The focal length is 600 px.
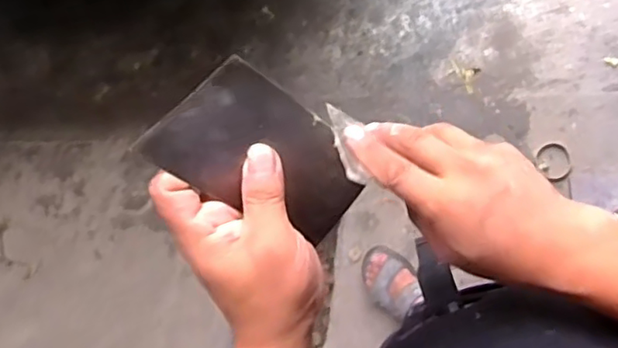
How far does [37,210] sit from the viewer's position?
63.39 inches

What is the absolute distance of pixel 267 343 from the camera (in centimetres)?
36.0

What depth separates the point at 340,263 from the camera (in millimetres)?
1461

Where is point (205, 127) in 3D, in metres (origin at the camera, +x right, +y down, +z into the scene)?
(-0.055, -0.027, 0.349)

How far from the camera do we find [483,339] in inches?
14.98

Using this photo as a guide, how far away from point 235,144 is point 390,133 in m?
0.095

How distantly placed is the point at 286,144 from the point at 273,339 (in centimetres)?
11.0

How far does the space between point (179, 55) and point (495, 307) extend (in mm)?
1289

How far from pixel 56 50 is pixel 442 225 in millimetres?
1567

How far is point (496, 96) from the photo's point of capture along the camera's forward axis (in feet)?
4.387

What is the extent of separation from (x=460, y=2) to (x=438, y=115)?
1.020ft

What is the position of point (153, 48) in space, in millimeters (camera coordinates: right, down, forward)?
(-378, -320, 1575)

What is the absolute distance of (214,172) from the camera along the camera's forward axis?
36.4cm

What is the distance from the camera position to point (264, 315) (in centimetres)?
35.2

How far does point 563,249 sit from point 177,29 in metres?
1.378

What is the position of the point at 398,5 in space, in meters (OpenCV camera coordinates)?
(0.229, -0.425, 1.465)

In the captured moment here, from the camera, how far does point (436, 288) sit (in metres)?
0.528

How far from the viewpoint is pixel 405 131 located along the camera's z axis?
37.7cm

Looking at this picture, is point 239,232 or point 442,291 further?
point 442,291

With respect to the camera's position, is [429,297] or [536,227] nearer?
[536,227]
